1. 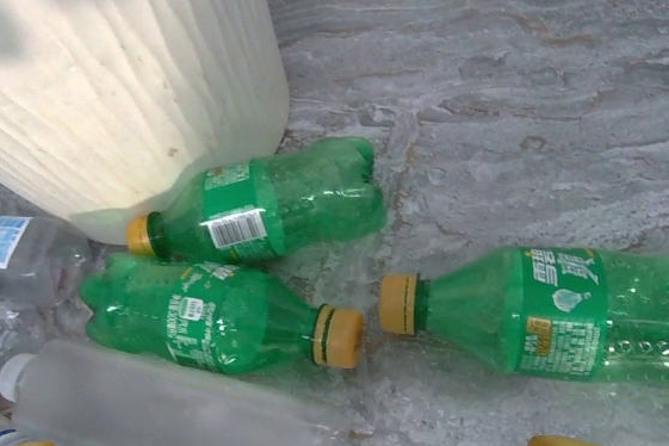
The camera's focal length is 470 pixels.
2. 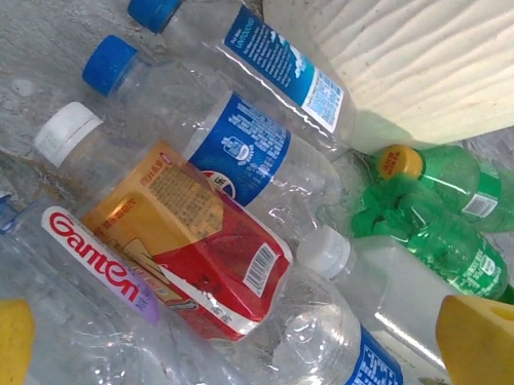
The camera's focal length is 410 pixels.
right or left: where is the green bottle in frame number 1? left
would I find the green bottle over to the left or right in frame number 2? right
